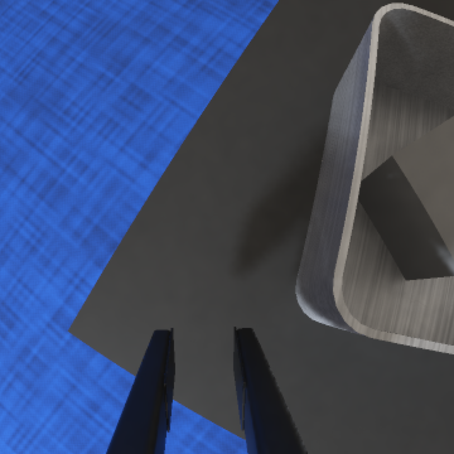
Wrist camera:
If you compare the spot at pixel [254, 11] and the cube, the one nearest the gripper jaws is the cube.
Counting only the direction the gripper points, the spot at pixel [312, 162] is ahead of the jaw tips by 6 cm.
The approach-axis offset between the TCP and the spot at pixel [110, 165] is 6 cm.
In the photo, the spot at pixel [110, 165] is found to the left of the gripper.
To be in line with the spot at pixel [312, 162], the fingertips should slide 5 cm right.
